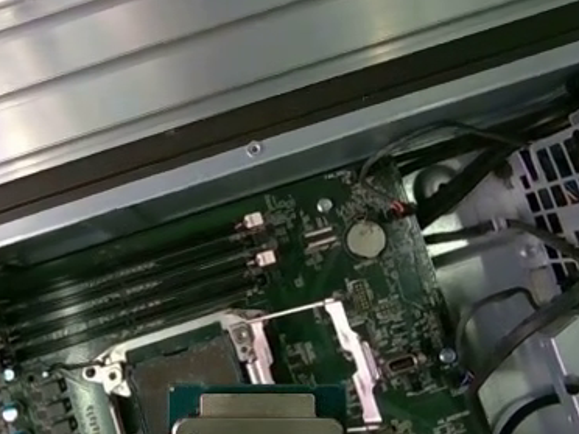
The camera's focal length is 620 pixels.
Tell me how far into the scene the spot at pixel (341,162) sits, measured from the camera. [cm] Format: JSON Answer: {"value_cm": 33.1}
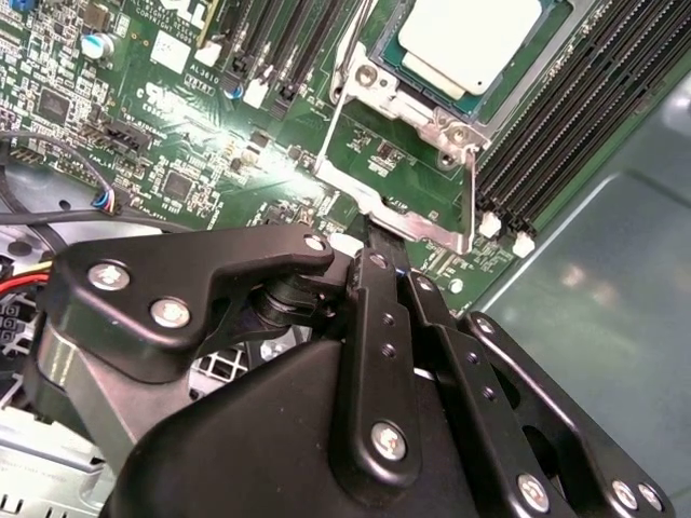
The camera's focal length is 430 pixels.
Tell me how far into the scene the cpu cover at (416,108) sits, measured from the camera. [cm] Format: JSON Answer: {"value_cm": 17.5}
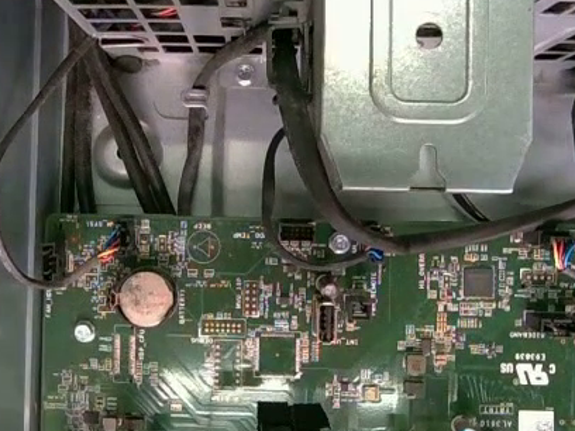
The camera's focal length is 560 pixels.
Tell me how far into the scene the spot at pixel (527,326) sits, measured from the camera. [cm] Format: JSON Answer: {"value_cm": 21.3}
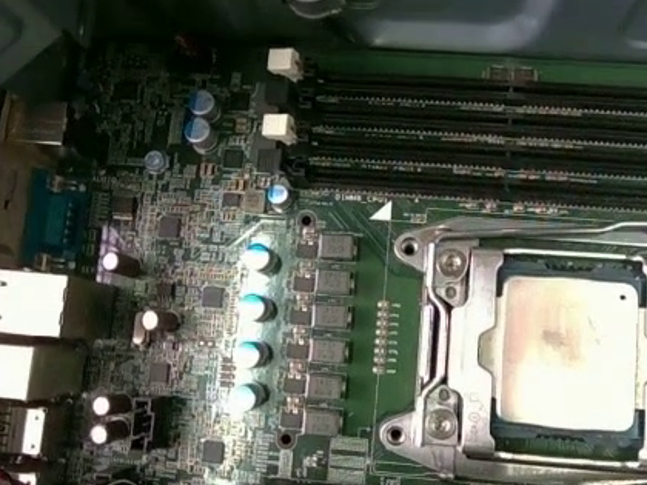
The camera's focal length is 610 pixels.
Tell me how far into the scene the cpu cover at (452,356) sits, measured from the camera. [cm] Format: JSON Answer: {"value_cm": 17.1}
